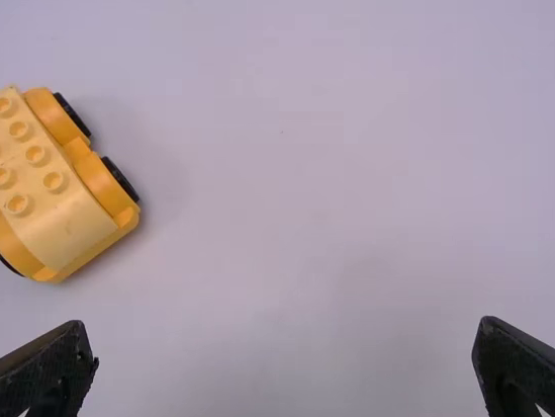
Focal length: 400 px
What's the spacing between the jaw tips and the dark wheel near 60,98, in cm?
17.0 centimetres

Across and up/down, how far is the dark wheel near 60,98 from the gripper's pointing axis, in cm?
left by 11.0 centimetres, then up by 3.2 centimetres

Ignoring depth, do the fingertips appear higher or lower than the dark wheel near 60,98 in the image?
lower

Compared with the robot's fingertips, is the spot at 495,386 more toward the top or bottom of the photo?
bottom

